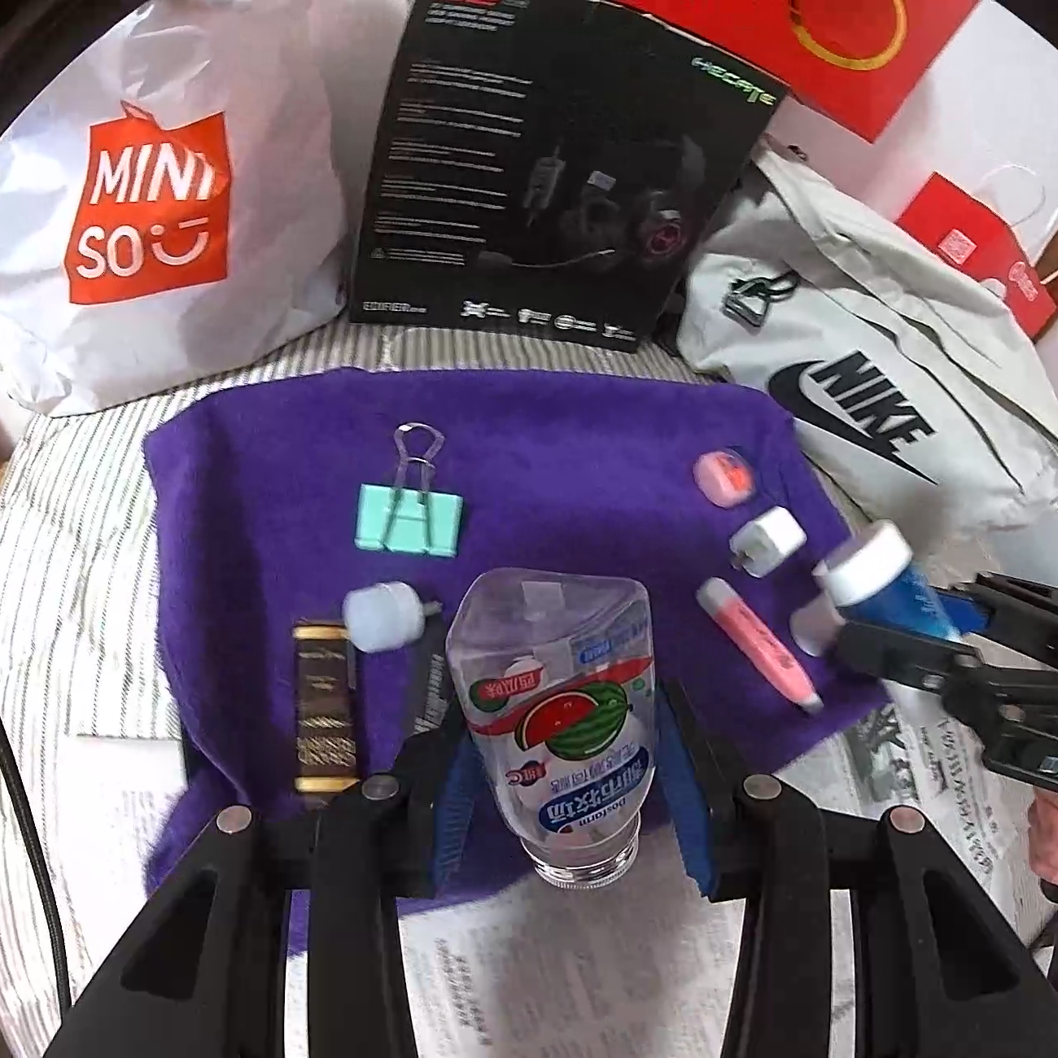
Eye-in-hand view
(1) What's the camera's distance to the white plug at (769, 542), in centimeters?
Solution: Around 24.5 cm.
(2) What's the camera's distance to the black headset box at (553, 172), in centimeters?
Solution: Around 21.1 cm.
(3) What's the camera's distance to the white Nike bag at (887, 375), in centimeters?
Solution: Around 27.4 cm.
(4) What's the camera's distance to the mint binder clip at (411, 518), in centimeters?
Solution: Around 19.6 cm.
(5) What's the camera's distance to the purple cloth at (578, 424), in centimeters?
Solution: Around 26.0 cm.
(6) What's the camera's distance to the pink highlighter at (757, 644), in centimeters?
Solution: Around 22.6 cm.
